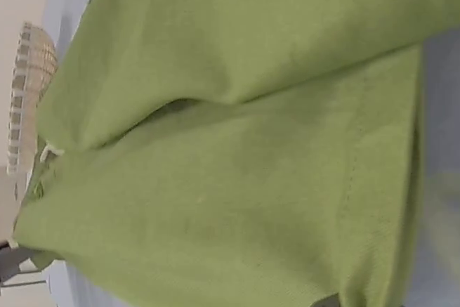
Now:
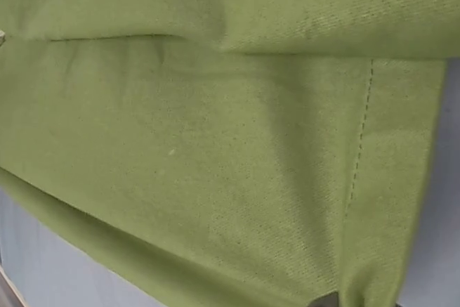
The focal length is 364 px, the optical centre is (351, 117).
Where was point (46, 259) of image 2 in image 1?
out of view
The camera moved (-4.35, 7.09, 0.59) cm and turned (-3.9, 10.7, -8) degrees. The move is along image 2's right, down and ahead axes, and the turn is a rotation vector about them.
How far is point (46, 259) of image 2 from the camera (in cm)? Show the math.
In image 1: out of view, so can't triangulate
Depth by eye ≈ 21.4 cm
